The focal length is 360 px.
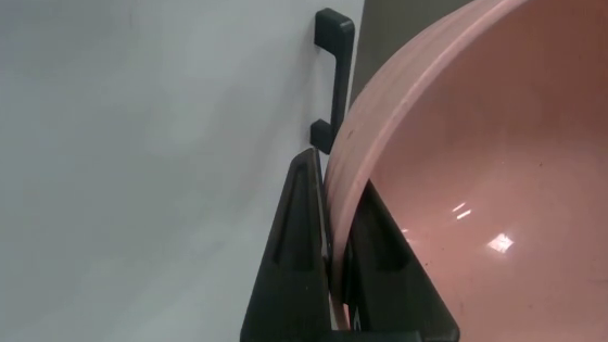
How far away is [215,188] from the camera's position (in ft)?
0.748

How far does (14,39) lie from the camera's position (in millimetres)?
110

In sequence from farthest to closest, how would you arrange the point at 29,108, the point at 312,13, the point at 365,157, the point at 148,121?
the point at 312,13, the point at 148,121, the point at 29,108, the point at 365,157

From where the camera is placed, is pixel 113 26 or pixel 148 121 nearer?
pixel 113 26

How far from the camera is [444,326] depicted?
64 millimetres

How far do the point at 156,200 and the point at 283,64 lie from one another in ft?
0.344

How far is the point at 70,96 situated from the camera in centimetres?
13.1

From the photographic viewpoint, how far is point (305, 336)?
62mm

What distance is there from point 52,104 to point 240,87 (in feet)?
0.289

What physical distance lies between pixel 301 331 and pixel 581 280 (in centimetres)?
14.0

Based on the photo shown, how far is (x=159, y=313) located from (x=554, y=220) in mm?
262

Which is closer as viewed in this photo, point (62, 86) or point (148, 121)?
point (62, 86)

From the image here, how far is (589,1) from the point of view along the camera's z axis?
0.102 m

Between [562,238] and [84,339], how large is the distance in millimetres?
271

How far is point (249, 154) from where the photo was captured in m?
0.232

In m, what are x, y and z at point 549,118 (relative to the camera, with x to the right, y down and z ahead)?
(0.095, -0.020, 0.138)

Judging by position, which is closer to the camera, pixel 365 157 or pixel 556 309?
pixel 365 157

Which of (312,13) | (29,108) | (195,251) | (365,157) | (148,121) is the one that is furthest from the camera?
(195,251)

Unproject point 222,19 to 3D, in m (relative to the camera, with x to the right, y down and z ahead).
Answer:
(-0.037, -0.068, 0.160)

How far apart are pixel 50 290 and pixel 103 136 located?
0.303ft

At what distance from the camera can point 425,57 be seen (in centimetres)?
8.1

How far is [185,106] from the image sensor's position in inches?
6.79

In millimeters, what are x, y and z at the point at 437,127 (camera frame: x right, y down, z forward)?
(51, -17, 138)
